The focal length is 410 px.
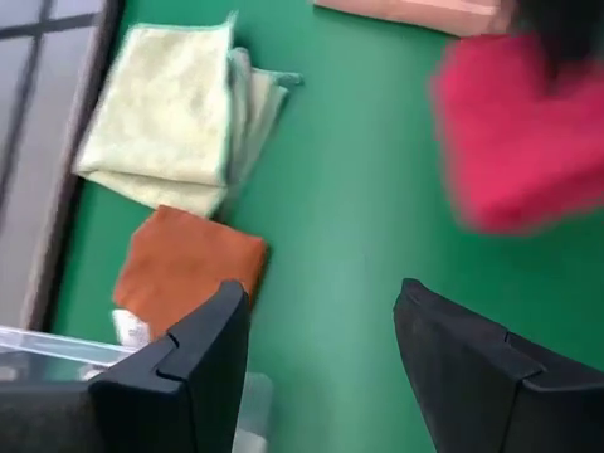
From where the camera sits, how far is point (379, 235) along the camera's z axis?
0.37 meters

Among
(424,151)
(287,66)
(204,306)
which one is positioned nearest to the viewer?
(204,306)

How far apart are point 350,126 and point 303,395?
25.4cm

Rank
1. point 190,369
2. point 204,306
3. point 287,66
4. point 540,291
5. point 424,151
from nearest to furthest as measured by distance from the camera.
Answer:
point 190,369
point 204,306
point 540,291
point 424,151
point 287,66

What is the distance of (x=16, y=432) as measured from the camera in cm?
3.5

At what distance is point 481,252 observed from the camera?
0.34m

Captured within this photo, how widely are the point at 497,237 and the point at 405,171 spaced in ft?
0.31

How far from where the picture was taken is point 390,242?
364 mm

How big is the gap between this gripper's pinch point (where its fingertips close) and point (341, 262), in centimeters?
26.4

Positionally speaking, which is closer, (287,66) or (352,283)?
(352,283)

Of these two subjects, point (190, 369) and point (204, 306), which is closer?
point (190, 369)

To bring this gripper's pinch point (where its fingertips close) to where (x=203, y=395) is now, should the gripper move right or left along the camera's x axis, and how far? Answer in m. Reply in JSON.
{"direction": "left", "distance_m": 0.021}

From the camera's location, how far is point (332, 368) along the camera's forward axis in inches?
13.84

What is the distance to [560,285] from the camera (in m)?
0.32

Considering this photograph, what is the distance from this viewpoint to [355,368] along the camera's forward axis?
13.64 inches

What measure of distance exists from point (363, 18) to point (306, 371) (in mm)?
357

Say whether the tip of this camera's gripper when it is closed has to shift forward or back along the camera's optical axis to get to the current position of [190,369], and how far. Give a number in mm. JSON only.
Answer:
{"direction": "back", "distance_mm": 50}

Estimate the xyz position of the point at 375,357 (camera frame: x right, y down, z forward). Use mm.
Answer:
(61, 111, 344)

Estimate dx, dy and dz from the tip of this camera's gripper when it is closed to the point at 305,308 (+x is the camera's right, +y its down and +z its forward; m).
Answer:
(-0.003, 0.055, 0.261)

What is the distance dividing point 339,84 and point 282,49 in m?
0.08

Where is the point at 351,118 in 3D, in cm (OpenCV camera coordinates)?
(4.8, -10.6, 40.4)

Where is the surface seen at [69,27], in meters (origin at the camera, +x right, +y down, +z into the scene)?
(-1.170, -1.005, 1.991)

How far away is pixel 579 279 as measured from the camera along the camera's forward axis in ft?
1.05

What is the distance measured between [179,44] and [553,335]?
0.47 metres

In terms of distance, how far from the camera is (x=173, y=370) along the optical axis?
60 mm

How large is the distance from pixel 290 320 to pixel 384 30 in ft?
0.99
